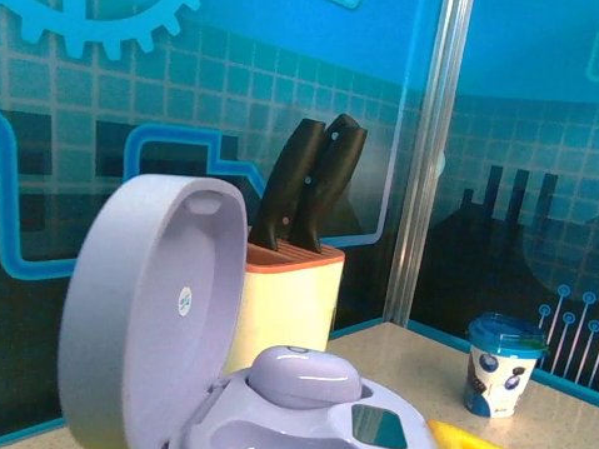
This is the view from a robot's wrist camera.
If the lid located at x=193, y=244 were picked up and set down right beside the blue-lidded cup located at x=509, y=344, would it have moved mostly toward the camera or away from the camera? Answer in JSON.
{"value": "away from the camera"}
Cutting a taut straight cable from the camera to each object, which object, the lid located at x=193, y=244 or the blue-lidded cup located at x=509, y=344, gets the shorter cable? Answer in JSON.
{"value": "the lid"}
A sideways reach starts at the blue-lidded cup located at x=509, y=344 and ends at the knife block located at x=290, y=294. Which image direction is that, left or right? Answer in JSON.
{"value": "left"}
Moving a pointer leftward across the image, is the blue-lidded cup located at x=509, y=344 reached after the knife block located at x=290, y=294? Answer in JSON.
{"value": "no"}
